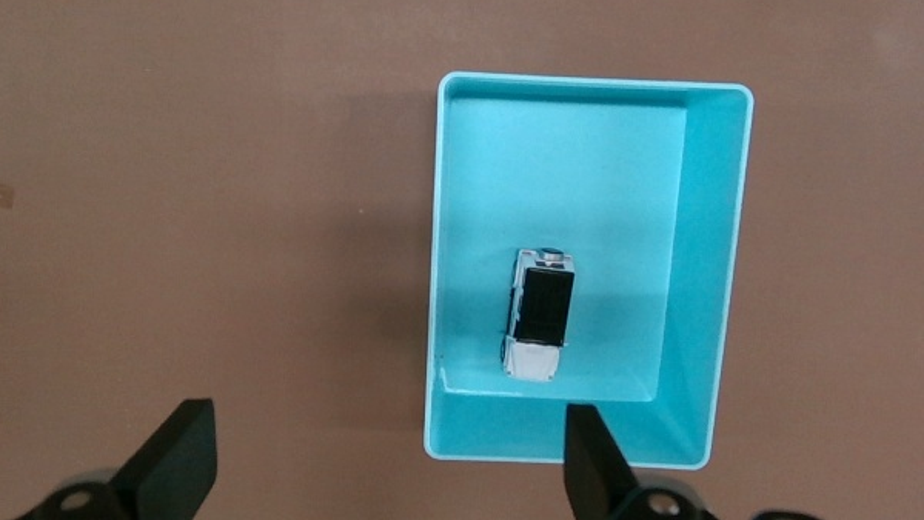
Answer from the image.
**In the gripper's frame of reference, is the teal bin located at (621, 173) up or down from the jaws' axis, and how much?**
Up 4.1 cm

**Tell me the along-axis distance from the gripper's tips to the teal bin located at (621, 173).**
40.2 cm

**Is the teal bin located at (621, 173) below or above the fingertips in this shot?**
Above

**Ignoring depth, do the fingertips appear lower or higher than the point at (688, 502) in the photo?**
Higher

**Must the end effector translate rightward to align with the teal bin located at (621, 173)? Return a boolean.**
True

